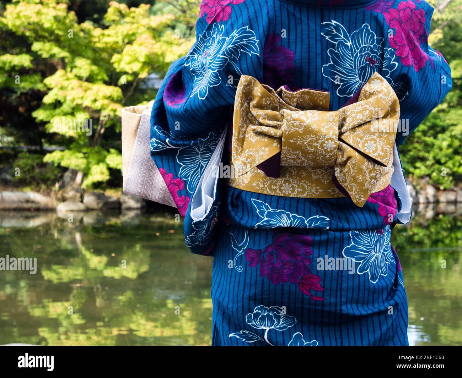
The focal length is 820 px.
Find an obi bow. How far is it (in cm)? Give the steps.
Location: (317, 133)
Opposite edges: (232, 122), (393, 143)
Size in pixels = sqrt((393 - 232)^2 + (143 - 122)^2) = 162 px
True size: about 27.2 cm
Depth = focal length * true size / size in pixels = 820 * 27.2 / 162 = 137.7 cm
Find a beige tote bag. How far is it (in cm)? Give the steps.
Location: (140, 157)
Opposite edges: (129, 107), (149, 200)
Size in pixels = sqrt((149 - 129)^2 + (200 - 107)^2) = 95 px
True size: about 18.5 cm
Depth = focal length * true size / size in pixels = 820 * 18.5 / 95 = 159.7 cm
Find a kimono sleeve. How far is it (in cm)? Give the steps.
Location: (202, 118)
Opposite edges: (191, 250), (226, 6)
Size in pixels = sqrt((226 - 191)^2 + (250 - 6)^2) = 246 px
True size: about 44.3 cm
Depth = focal length * true size / size in pixels = 820 * 44.3 / 246 = 147.7 cm
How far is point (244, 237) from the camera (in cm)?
144.1
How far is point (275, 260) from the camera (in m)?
1.409
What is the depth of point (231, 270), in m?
1.462
